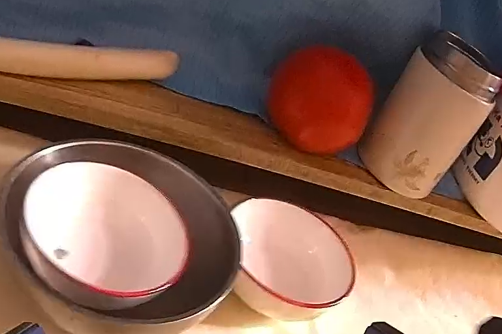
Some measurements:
Operator: Suppose the arm on whichever side of the frame is closer handles the metal lid. Is that the left-side arm?
Robot: no
Operator: To approach the metal lid from the side away from the red ball, do I come in from the right or left, in the camera view?
Robot: right
Operator: Which direction, right or left, would you tug the white red-rimmed bowl @ (105, 233) to get it farther from the middle of the image?
Robot: left
